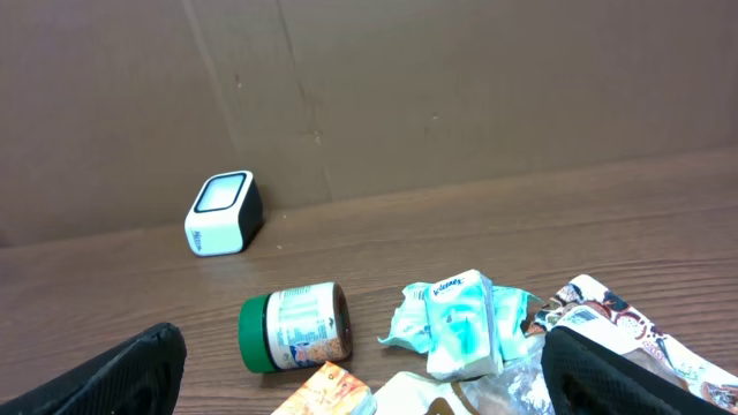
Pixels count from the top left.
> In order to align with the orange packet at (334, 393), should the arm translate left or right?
left
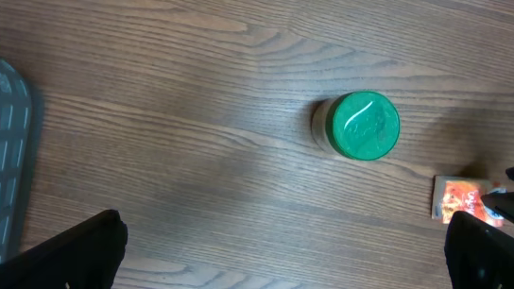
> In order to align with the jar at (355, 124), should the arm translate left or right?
right
